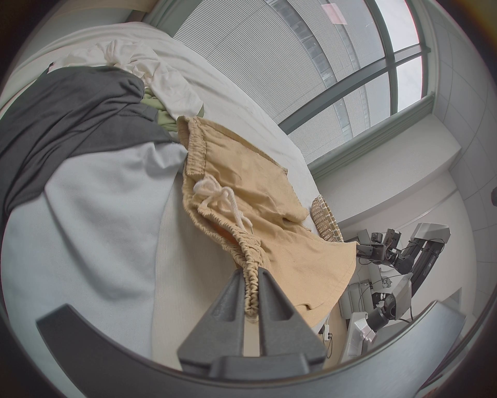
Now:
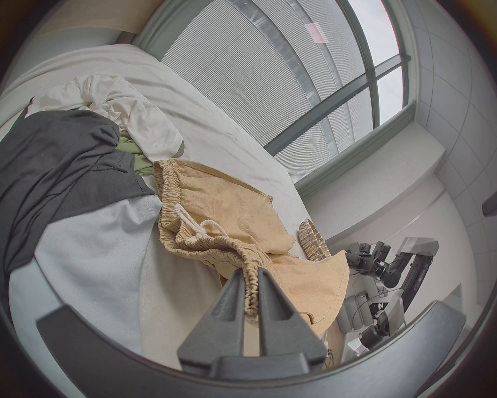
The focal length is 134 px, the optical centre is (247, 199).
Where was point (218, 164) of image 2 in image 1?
[236, 132]
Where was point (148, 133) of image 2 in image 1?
[171, 92]
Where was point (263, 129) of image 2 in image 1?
[276, 108]
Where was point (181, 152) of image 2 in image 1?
[202, 115]
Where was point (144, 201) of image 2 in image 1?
[170, 148]
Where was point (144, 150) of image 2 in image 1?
[167, 106]
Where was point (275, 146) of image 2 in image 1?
[287, 125]
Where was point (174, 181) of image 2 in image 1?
[199, 134]
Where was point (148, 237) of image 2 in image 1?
[171, 184]
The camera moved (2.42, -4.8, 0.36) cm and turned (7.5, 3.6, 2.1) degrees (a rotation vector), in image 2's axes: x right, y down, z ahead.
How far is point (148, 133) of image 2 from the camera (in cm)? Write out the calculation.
In image 1: (171, 92)
Lens distortion: too large to triangulate
Depth by eye ≈ 21.1 cm
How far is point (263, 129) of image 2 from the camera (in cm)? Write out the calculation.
In image 1: (276, 108)
Lens distortion: too large to triangulate
Depth by eye ≈ 129.8 cm
